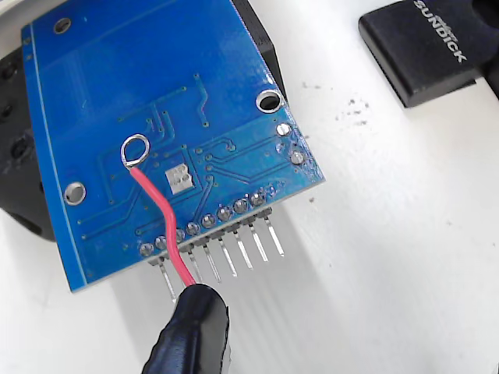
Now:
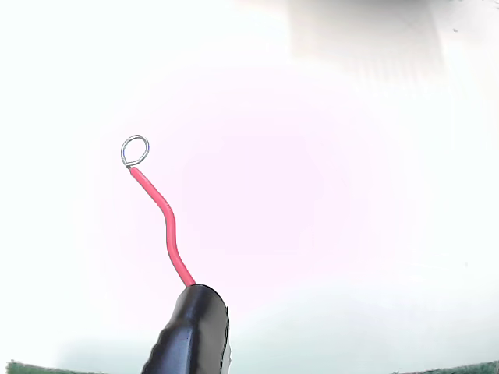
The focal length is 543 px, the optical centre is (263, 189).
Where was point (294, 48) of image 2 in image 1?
[101, 314]
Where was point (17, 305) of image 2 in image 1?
out of view
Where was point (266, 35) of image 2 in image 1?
[65, 303]
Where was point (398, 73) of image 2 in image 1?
[235, 305]
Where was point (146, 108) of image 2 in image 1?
out of view
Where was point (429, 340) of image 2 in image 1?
out of view
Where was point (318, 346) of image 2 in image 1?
out of view
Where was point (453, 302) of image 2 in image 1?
out of view
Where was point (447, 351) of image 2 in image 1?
out of view
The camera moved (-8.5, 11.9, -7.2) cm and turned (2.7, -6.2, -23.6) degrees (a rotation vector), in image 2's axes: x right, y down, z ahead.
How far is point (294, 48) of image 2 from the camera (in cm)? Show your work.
In image 1: (101, 314)
Lens distortion: too large to triangulate
Depth by eye ≈ 30.2 cm
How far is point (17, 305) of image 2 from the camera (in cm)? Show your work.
In image 1: out of view, so can't triangulate
Depth by eye ≈ 24.8 cm
